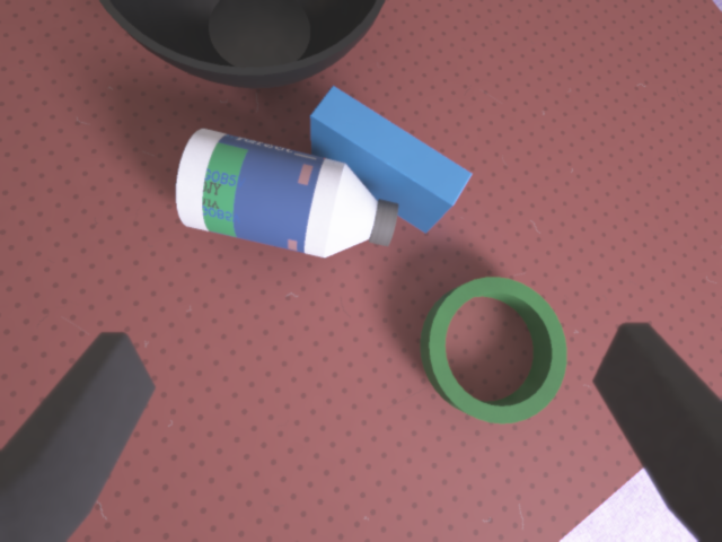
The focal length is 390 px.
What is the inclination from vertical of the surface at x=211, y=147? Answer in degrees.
roughly 70 degrees
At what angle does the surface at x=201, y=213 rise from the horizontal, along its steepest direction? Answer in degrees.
roughly 59 degrees
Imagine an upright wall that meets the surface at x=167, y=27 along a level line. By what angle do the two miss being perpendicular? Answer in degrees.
roughly 49 degrees
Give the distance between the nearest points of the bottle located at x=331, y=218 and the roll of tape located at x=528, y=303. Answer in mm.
roughly 54 mm
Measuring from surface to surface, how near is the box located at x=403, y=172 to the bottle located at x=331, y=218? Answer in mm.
roughly 4 mm
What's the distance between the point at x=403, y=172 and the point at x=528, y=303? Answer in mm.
roughly 128 mm
